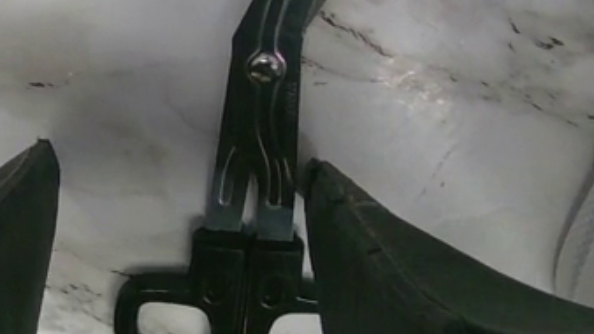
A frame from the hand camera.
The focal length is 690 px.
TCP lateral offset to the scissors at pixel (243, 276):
0.6 inches right
